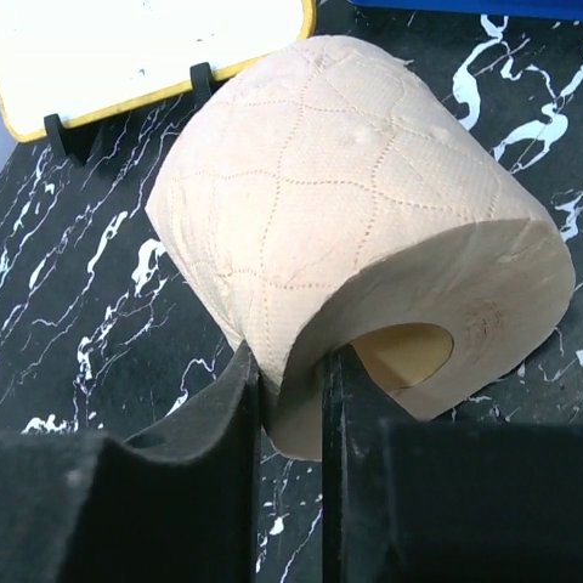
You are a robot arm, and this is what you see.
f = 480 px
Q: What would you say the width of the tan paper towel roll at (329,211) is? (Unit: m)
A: 0.092
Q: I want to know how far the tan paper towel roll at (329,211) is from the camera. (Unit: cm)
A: 11.4
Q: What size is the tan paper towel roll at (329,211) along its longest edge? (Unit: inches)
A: 5.5
